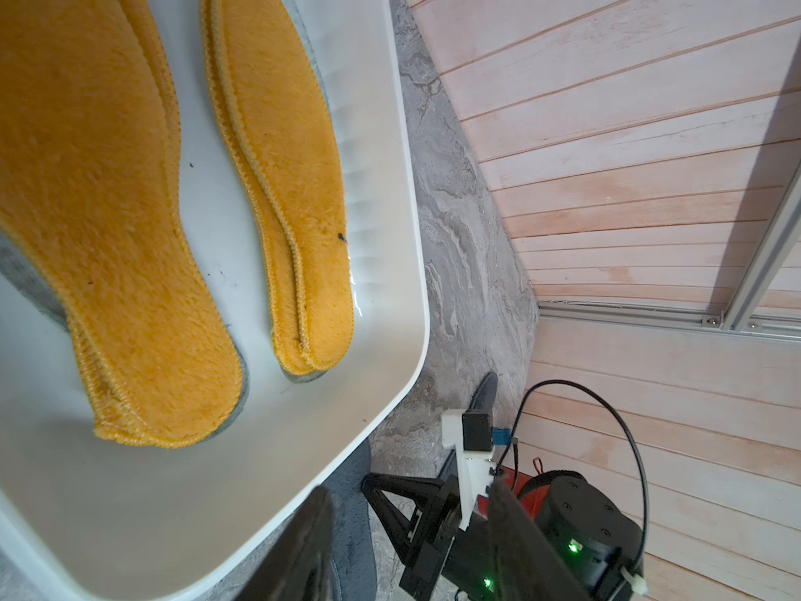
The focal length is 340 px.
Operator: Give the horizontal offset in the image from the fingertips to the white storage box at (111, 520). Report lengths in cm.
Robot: 14.5 cm to the left
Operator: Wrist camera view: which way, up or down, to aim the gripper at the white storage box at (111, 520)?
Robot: Down
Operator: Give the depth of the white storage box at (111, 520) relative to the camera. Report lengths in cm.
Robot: Roughly 16.2 cm
